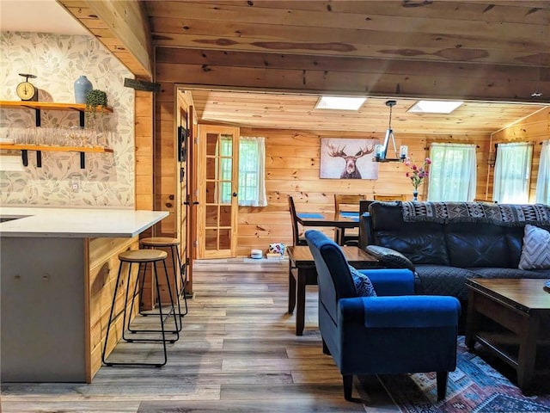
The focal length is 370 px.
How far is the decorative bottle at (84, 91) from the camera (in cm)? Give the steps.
Opposite edges: (83, 75), (83, 103)
Actual size ≈ 24.5 cm
Size in pixels = 103 - 75 = 28 px
Distance = focal length * actual size / size in pixels = 370 * 24.5 / 28 = 323.8 cm
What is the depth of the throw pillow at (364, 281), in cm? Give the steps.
Opposite edges: (349, 264), (362, 296)
Actual size ≈ 19.6 cm
Size in pixels = sqrt((362 - 349)^2 + (296 - 264)^2) = 35 px
Distance = focal length * actual size / size in pixels = 370 * 19.6 / 35 = 207.2 cm
